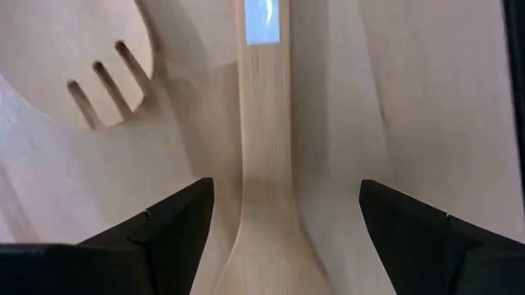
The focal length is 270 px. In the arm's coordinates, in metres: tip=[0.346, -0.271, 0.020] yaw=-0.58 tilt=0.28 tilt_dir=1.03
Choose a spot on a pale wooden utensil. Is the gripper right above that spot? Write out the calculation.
Pale wooden utensil: at (272, 267)
Spot straight below the gripper: (288, 193)
Offset right in the picture ≈ -0.007 m
Offset up in the picture ≈ -0.035 m
Picture right, in the arm's axes = (cos(yaw), sin(yaw)) = (cos(-0.58), sin(-0.58)) = (0.836, -0.548)
Picture up, in the arm's axes = (-sin(yaw), cos(yaw)) = (0.548, 0.836)
Move = offset right * picture right + offset up * picture up = -0.007 * (0.836, -0.548) + (-0.035) * (0.548, 0.836) = (-0.025, -0.025) m
New position = tip + move = (0.346, -0.271) + (-0.025, -0.025) = (0.321, -0.296) m
Length of the move = sqrt((-0.025)^2 + (-0.025)^2) = 0.035 m
Lined up (within 0.02 m)? 0.035 >= 0.02, so no
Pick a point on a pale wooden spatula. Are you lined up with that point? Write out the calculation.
Pale wooden spatula: at (74, 42)
Spot straight below the gripper: (288, 193)
Offset right in the picture ≈ -0.083 m
Offset up in the picture ≈ 0.061 m
Picture right, in the arm's axes = (cos(yaw), sin(yaw)) = (cos(-0.58), sin(-0.58)) = (0.836, -0.548)
Picture up, in the arm's axes = (-sin(yaw), cos(yaw)) = (0.548, 0.836)
Move = offset right * picture right + offset up * picture up = -0.083 * (0.836, -0.548) + 0.061 * (0.548, 0.836) = (-0.036, 0.096) m
New position = tip + move = (0.346, -0.271) + (-0.036, 0.096) = (0.310, -0.175) m
Length of the move = sqrt((-0.036)^2 + 0.096^2) = 0.103 m
Lined up (within 0.02 m)? 0.103 >= 0.02, so no
